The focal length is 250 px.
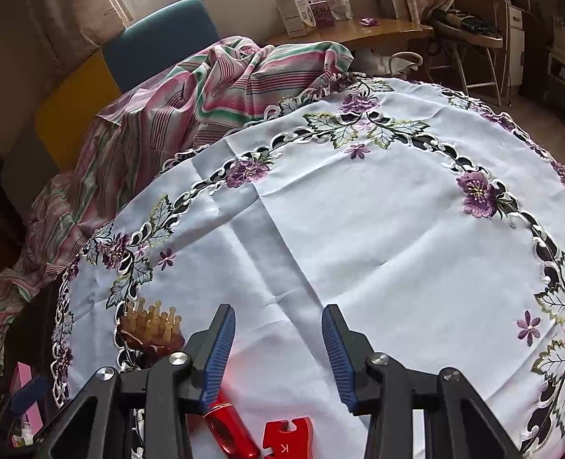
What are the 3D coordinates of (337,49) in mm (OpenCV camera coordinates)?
(106, -342, 381)

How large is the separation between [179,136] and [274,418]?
45.9 centimetres

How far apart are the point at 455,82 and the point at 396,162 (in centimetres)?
139.7

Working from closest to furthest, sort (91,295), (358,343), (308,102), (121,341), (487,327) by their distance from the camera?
1. (358,343)
2. (487,327)
3. (121,341)
4. (91,295)
5. (308,102)

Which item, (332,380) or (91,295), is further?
(91,295)

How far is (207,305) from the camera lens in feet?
0.754

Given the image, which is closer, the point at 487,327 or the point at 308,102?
the point at 487,327

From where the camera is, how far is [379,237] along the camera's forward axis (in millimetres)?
216

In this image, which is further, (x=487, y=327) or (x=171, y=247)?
(x=171, y=247)

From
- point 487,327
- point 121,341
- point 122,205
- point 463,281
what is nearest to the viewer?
point 487,327

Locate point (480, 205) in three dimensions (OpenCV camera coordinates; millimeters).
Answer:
(199, -27, 196)

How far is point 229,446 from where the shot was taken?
0.409 feet

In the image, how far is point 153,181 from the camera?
37.9 centimetres

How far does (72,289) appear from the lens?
0.316m

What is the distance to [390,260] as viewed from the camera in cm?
20.0

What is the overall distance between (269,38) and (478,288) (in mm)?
1132

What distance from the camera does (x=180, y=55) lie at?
633 millimetres

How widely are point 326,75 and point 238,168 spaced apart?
23.6 cm

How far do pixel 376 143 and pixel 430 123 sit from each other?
9.7 centimetres

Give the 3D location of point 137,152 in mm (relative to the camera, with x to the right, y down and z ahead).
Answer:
(-303, -166, 452)

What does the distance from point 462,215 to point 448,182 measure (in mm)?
45

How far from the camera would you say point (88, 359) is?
0.224 meters

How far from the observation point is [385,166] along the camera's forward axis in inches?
10.36
